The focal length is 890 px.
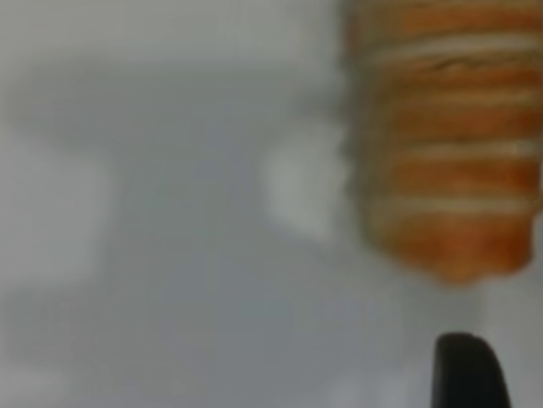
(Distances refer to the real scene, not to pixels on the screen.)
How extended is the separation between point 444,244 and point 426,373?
62 millimetres

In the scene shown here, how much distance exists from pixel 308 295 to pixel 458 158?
0.073 m

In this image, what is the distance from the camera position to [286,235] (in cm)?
29.8

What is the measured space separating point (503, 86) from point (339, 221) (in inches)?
2.82

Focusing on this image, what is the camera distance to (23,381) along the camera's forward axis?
11.42 inches

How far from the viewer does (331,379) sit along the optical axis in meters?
0.301

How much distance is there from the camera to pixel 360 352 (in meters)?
0.302

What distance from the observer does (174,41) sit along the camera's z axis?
29.4 cm

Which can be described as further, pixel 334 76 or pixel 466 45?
pixel 334 76

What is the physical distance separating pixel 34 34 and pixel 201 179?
70 mm

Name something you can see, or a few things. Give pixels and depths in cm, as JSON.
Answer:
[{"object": "bread", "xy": [449, 55], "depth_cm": 26.1}]

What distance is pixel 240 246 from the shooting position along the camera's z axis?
0.973 feet

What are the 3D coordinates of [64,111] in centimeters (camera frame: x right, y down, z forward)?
(-6.6, -3.0, 29.0)

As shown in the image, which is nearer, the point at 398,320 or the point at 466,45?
the point at 466,45

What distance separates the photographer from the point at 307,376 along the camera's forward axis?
300mm

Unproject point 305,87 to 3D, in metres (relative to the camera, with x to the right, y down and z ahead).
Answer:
(0.011, -0.039, 0.298)

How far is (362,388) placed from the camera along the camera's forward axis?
302mm
